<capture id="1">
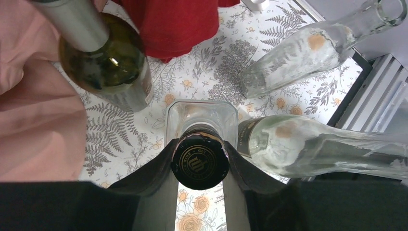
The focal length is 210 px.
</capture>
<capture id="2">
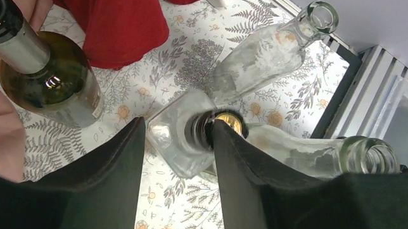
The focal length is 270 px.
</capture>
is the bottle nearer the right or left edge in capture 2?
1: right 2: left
2
